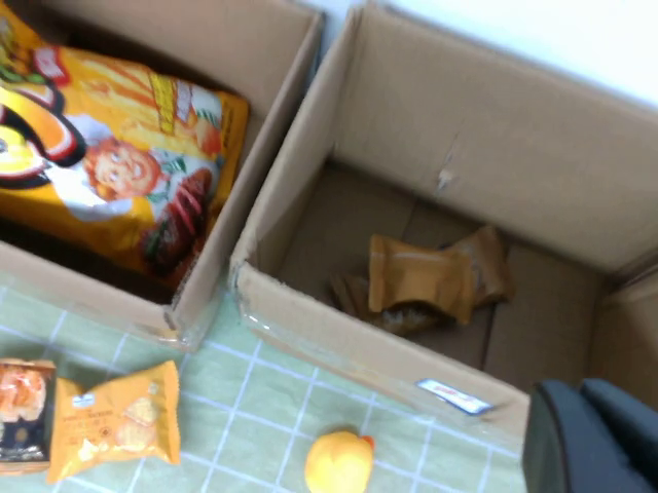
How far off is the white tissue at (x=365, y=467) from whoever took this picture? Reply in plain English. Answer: I don't see a white tissue.
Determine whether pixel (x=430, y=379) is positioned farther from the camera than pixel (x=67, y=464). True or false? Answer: False
